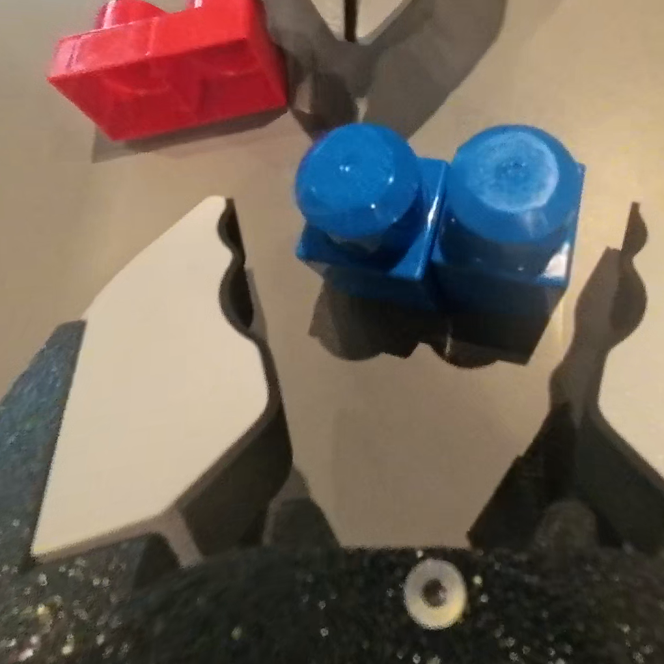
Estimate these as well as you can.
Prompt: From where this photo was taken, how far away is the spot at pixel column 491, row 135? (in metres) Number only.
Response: 0.097

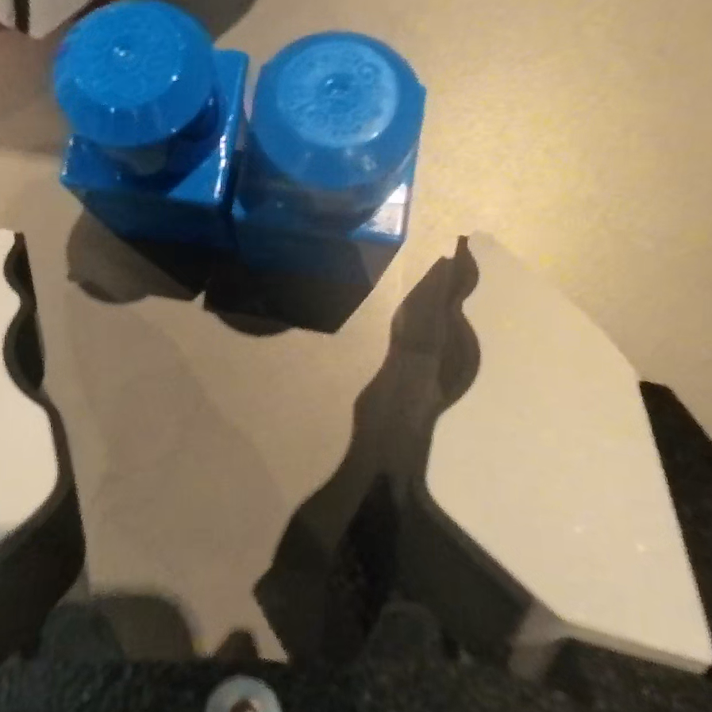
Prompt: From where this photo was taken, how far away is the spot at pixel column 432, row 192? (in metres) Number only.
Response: 0.154

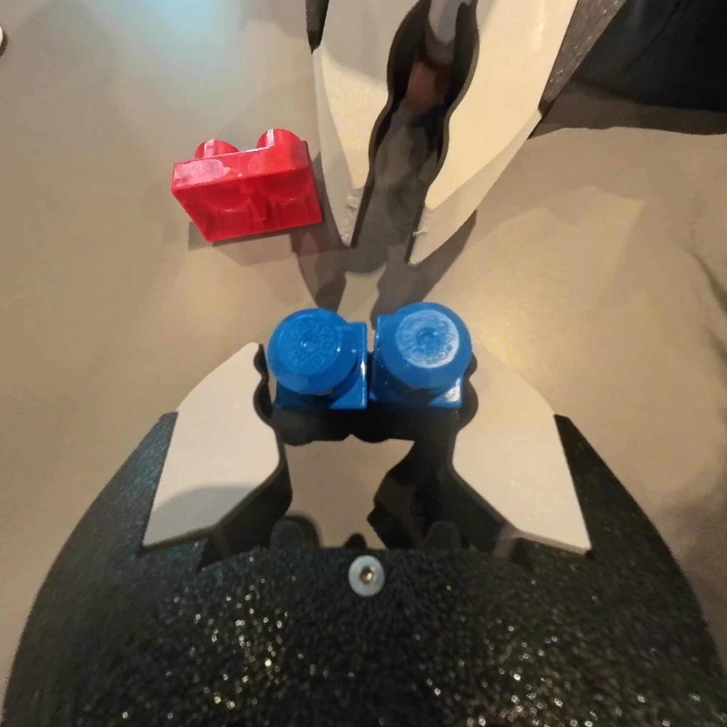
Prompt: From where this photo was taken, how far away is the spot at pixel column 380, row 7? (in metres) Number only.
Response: 0.088

